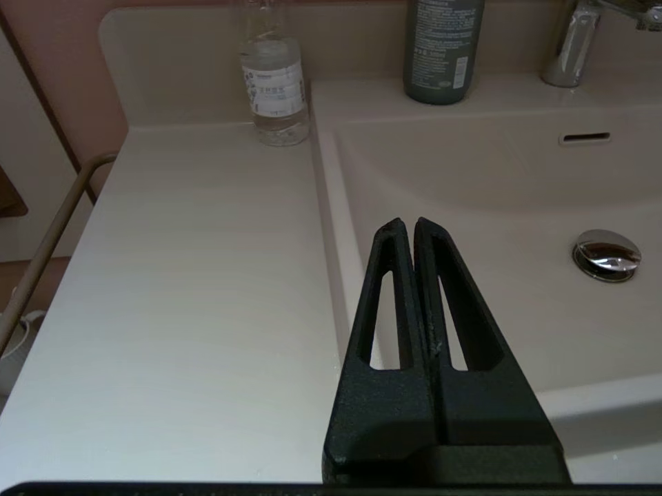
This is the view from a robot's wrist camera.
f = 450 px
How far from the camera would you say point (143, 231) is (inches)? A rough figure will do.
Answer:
17
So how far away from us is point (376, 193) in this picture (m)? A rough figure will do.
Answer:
0.48
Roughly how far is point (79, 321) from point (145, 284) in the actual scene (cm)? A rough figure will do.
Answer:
5
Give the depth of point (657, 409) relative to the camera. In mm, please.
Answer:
239
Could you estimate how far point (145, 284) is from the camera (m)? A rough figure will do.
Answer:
0.39
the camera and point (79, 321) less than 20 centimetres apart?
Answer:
No.
